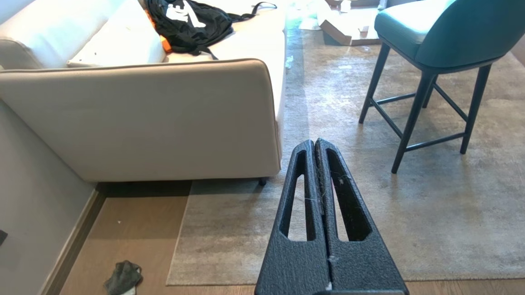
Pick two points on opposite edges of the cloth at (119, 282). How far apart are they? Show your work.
Real span: about 11.3 cm
Endpoints: (109, 278), (136, 290)
Span in pixels = sqrt((136 - 109)^2 + (290 - 278)^2) = 30 px
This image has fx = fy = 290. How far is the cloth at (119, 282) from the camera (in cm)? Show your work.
Distance from the camera = focal length * real span / span in pixels = 290 * 11.3 / 30 = 109.2 cm
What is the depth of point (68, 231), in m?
1.168
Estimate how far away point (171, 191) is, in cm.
137.1
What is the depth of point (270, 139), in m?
1.053
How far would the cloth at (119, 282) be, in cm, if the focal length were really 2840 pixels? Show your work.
Distance from the camera = focal length * real span / span in pixels = 2840 * 11.3 / 30 = 1069.7 cm
